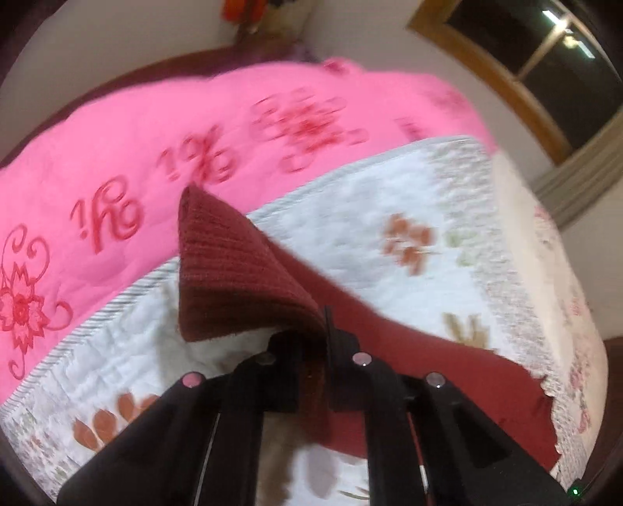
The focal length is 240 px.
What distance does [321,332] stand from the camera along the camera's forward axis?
9.4 cm

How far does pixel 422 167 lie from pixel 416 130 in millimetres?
86

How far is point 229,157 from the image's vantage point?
0.607ft

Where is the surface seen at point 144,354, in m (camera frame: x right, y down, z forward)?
(-0.121, 0.070, 0.131)

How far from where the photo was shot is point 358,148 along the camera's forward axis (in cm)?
22.8

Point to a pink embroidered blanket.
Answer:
(155,155)

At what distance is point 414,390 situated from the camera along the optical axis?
0.216ft

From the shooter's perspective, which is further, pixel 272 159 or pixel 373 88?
pixel 373 88

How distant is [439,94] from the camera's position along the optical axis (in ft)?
1.577

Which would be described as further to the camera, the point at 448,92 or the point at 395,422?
the point at 448,92

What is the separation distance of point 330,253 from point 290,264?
0.040m

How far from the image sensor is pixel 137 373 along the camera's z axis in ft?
0.409

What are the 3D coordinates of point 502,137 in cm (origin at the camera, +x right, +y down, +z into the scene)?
(95.5, -59.8, 81.1)

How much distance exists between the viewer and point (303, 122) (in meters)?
0.218

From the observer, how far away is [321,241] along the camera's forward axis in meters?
0.194

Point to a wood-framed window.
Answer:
(545,50)

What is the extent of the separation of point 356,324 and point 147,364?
0.526 feet

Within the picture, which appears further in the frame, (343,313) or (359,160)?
(359,160)

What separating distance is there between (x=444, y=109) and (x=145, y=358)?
68.8 cm
